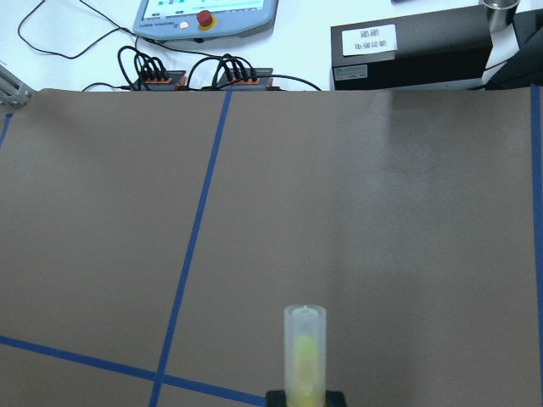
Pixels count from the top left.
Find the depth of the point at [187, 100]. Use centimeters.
59.9

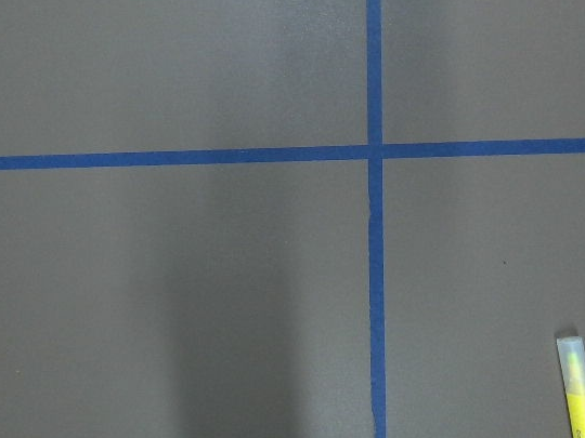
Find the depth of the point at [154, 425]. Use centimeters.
36.1

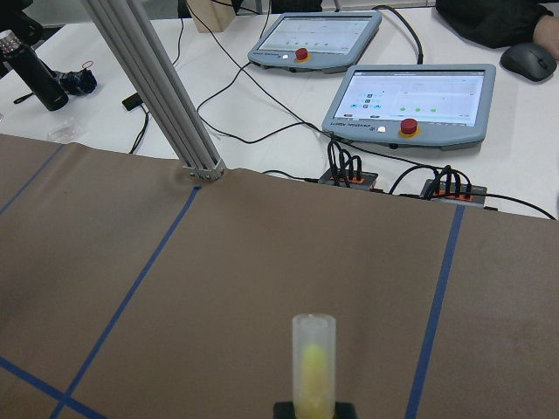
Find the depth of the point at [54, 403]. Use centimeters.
50.6

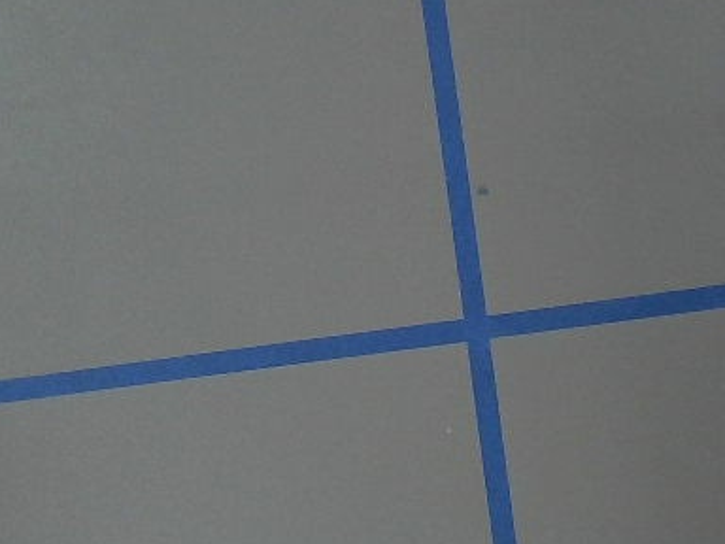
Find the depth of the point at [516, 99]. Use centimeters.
38.3

